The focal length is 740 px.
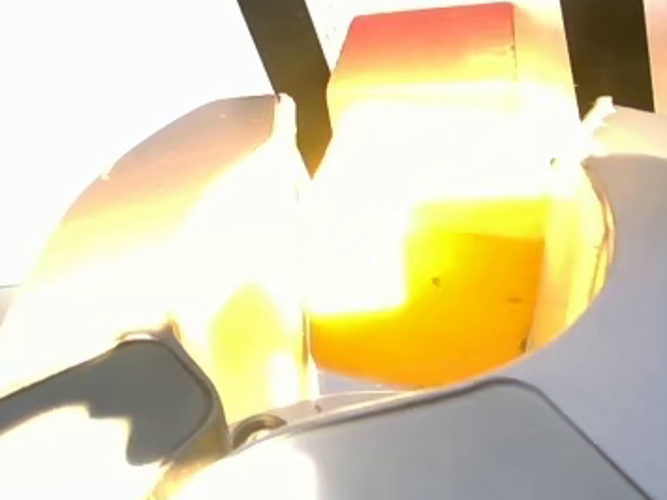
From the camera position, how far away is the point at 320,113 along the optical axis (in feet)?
0.687

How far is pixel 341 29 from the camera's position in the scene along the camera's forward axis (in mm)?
191

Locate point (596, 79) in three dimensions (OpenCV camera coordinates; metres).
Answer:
(0.067, -0.044, 0.188)

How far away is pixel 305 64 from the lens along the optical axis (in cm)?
20.0

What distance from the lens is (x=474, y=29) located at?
0.167 m

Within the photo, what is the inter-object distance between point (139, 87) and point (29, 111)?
1.67 inches

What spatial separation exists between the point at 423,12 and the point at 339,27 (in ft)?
0.075

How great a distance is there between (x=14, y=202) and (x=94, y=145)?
0.155 feet

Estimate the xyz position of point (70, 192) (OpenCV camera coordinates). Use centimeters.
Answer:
(-9.1, -2.0, 24.8)

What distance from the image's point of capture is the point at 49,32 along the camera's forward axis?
0.207 meters

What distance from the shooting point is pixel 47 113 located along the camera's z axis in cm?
22.7

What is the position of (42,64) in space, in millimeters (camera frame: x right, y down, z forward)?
(-89, -56, 214)

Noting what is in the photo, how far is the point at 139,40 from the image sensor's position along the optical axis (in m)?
0.203

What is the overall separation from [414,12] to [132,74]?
0.281 feet

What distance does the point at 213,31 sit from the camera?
197 mm

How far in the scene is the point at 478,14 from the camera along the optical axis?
6.89 inches
